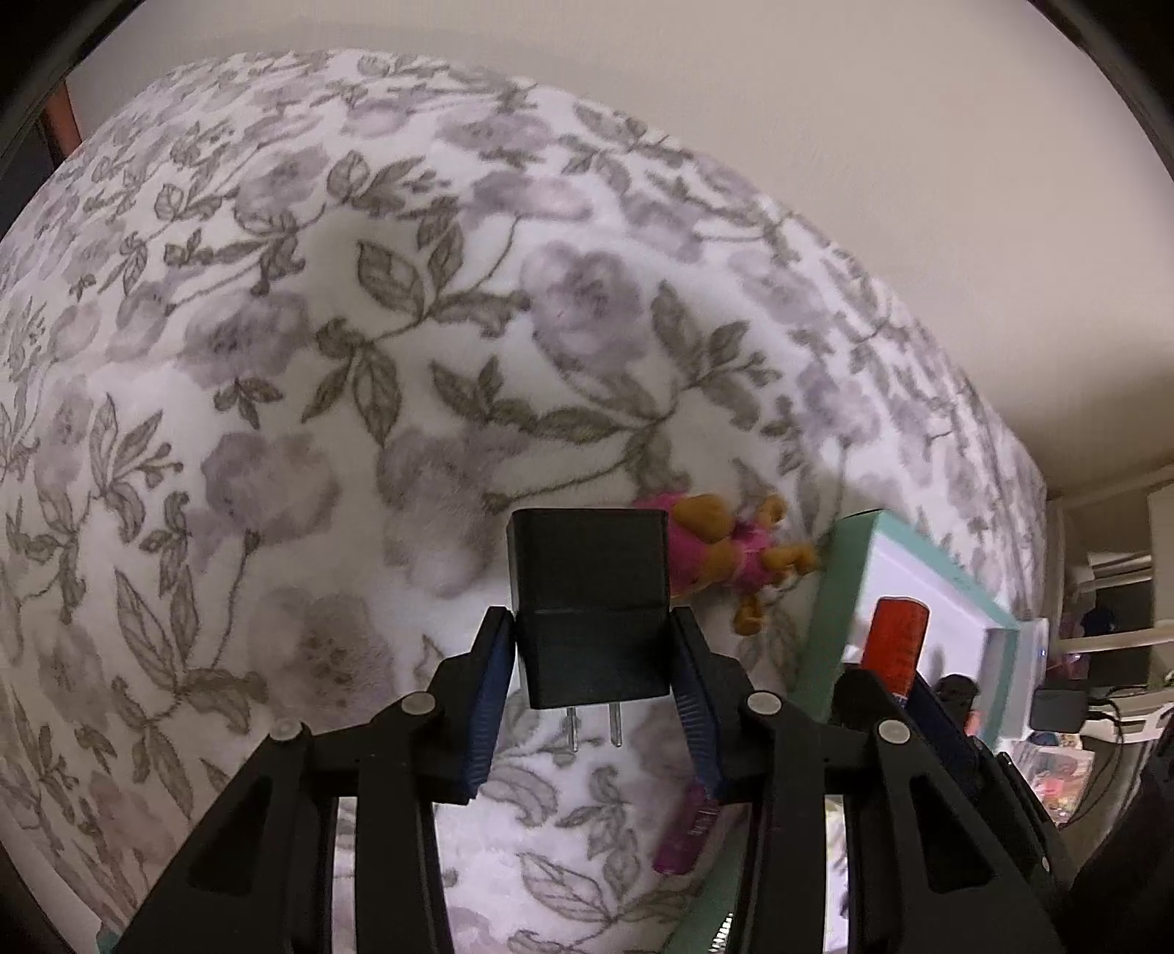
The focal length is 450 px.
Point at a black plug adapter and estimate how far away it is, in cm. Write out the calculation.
Location: (589, 588)
Opposite edges: (587, 508), (592, 704)
Size in pixels = sqrt((592 - 587)^2 + (704 - 508)^2) = 196 px
Real size ≈ 5.1 cm
Depth = focal length * real size / size in pixels = 450 * 5.1 / 196 = 11.7 cm
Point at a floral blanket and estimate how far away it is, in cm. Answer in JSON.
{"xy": [294, 368], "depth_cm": 15.8}
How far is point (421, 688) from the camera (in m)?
0.15
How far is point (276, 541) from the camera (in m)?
0.14
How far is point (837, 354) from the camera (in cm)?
24.1
